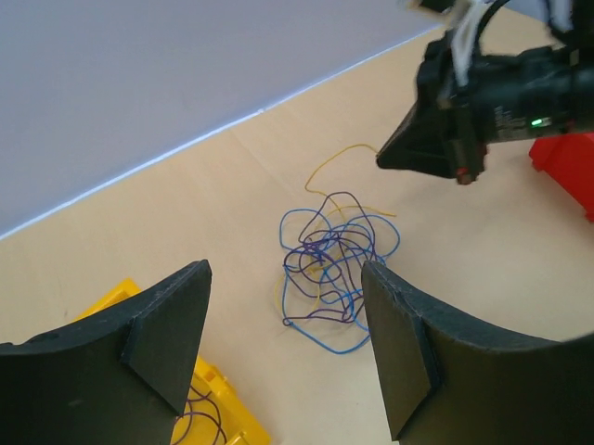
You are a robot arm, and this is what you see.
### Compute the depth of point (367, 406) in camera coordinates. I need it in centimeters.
Approx. 31.6 cm

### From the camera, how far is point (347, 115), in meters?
Approx. 0.543 m

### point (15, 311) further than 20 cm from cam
Yes

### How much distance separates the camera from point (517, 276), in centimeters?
Approx. 37.4 cm

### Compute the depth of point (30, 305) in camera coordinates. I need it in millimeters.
Approx. 400 mm

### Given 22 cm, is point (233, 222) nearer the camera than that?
No

